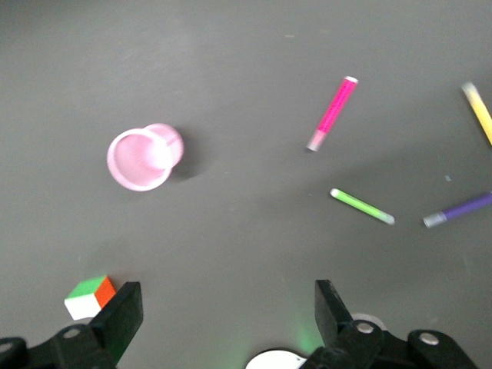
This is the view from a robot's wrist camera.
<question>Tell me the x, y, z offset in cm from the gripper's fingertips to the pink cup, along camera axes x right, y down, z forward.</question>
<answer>-17.2, -11.8, 35.5</answer>
